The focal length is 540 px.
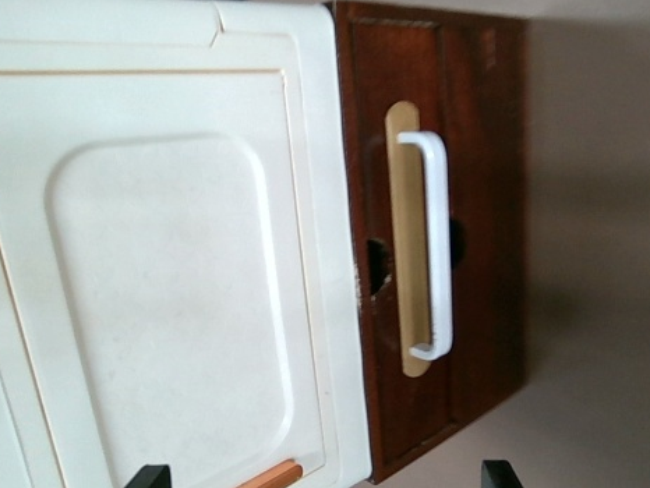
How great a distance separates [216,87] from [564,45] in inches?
11.26

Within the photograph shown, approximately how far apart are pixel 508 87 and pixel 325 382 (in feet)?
0.929

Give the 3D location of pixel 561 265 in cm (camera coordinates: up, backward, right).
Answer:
(-1.9, -46.3, 20.9)

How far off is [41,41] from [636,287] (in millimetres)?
425

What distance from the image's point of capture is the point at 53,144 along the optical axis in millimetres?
254

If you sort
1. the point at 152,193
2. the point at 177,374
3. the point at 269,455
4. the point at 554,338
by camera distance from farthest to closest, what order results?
the point at 554,338
the point at 269,455
the point at 177,374
the point at 152,193

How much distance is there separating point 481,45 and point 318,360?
0.271 m

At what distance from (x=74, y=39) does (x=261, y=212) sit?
12.7 centimetres

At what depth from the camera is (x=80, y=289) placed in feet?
0.886

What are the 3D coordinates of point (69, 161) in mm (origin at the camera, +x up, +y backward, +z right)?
(38, -259, -117)

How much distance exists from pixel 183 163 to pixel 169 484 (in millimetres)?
185

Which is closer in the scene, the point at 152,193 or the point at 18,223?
the point at 18,223

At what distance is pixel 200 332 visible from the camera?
1.031 feet

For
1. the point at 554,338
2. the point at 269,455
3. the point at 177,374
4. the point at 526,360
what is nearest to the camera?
the point at 177,374

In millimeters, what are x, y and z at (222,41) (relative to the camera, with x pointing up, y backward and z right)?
(107, -296, -54)

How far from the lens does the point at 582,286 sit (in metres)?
0.451

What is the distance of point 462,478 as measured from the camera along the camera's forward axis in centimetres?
62.1

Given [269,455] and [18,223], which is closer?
[18,223]

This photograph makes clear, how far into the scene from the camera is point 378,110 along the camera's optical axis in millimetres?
369

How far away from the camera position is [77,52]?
254mm

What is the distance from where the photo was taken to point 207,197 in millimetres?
305

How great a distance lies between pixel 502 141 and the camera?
45.3 centimetres
